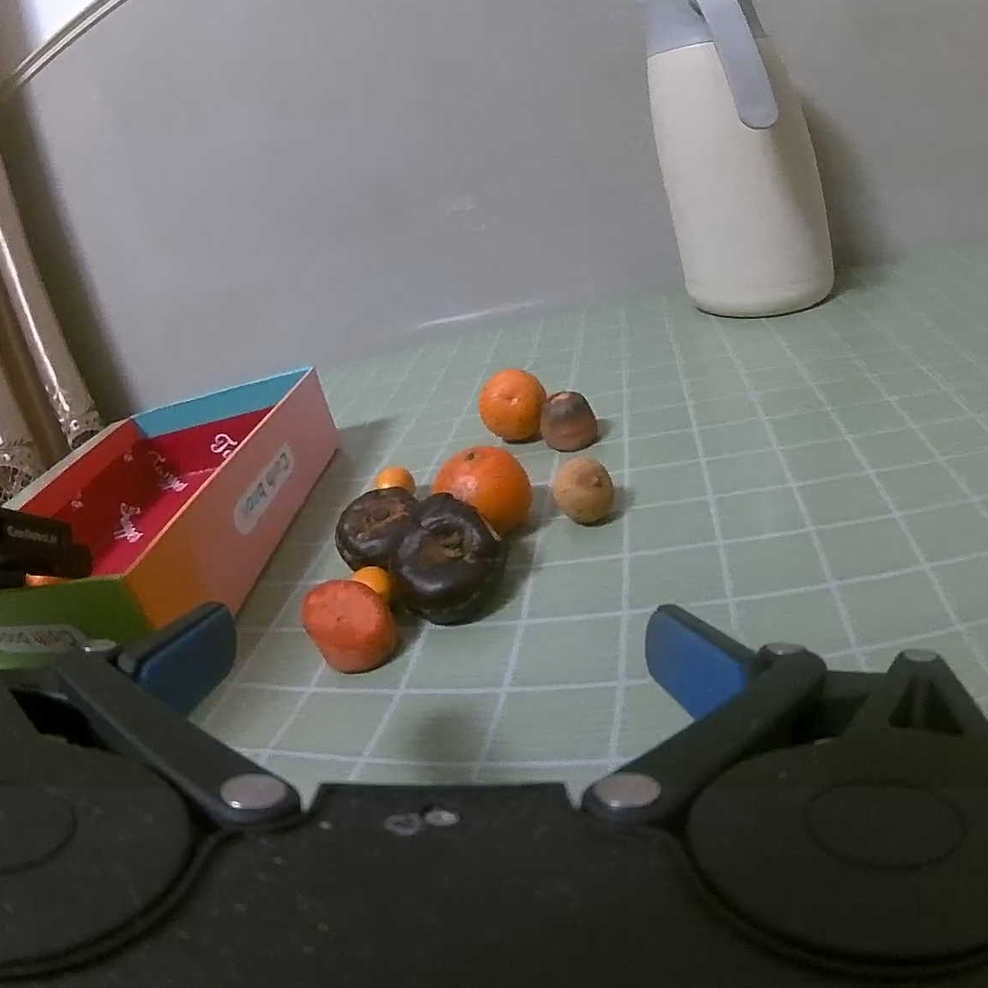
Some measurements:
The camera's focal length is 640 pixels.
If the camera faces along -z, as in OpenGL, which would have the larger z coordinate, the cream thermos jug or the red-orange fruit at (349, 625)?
The red-orange fruit.
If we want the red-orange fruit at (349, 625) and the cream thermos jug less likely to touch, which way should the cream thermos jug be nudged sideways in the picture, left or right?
Right.
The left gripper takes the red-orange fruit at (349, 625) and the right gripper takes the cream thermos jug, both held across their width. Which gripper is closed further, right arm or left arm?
Left arm.
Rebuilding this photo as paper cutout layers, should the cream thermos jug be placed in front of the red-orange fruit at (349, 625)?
No.
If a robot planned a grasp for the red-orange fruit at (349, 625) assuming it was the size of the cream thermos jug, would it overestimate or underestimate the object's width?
Overestimate.
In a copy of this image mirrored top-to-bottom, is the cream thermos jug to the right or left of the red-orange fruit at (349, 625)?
Right.
